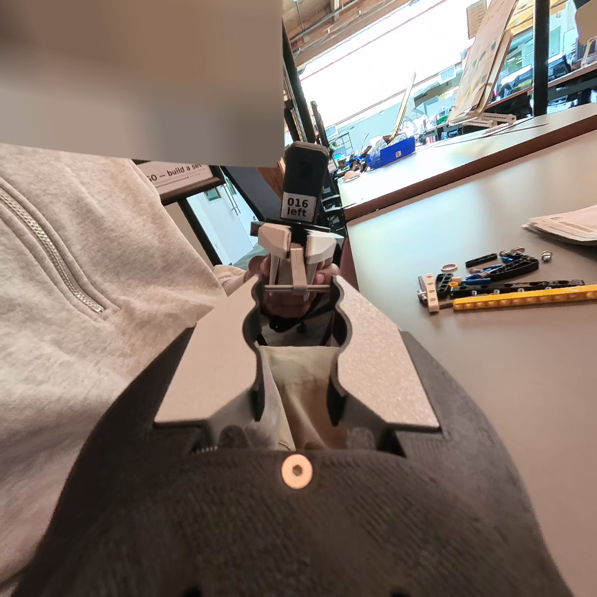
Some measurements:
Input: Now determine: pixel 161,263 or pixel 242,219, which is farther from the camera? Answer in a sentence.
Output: I think pixel 242,219.
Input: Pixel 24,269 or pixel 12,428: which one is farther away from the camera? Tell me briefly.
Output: Farther: pixel 24,269
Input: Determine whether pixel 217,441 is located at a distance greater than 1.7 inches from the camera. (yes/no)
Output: yes
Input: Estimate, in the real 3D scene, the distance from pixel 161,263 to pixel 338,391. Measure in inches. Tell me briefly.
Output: Roughly 8.7 inches.
